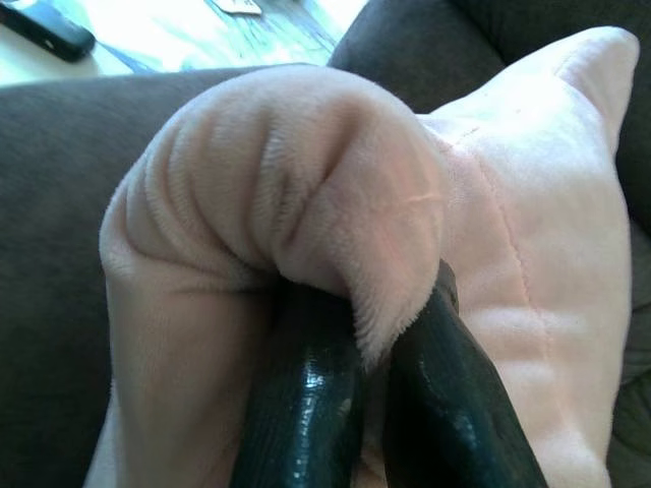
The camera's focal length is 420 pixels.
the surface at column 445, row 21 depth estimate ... 501 mm
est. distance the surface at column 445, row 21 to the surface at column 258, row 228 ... 532 mm
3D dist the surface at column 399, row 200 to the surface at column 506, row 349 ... 59 mm
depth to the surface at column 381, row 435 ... 64 mm
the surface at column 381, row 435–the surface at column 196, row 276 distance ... 43 mm
